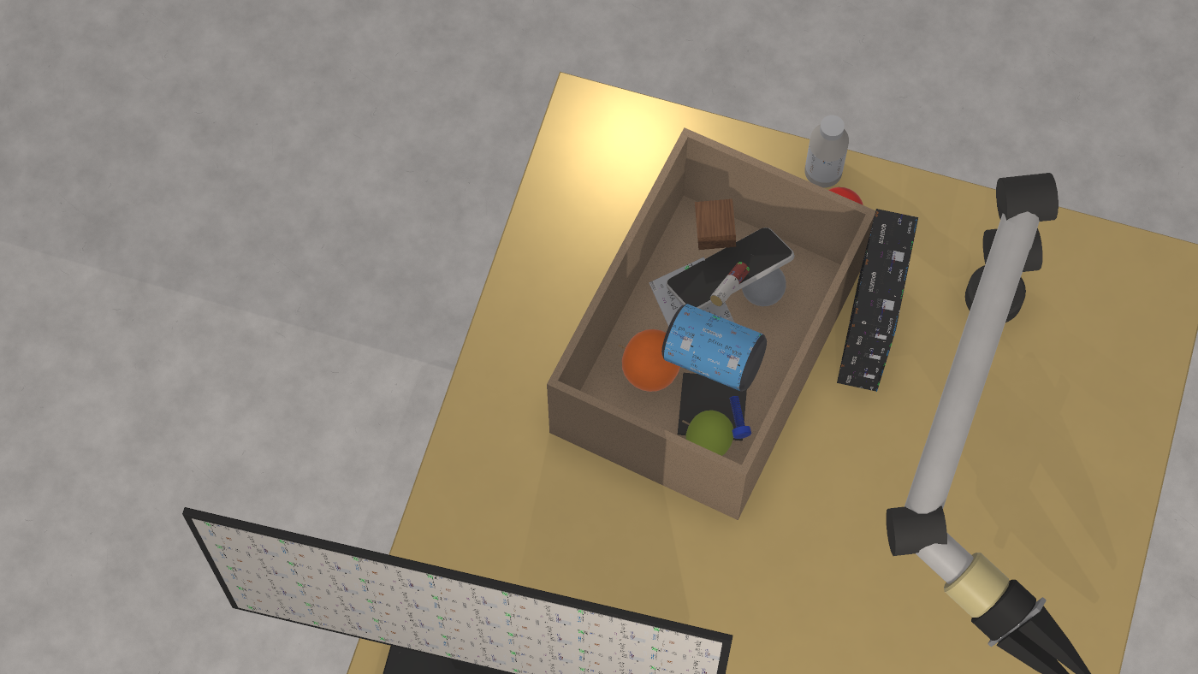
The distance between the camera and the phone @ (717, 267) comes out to 2.92 m.
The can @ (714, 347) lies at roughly 2.81 m from the camera.
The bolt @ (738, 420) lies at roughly 2.88 m from the camera.
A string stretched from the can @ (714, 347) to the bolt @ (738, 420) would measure 0.12 m.
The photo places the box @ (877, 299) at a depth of 2.78 m.
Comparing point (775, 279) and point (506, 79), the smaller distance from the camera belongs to point (775, 279).
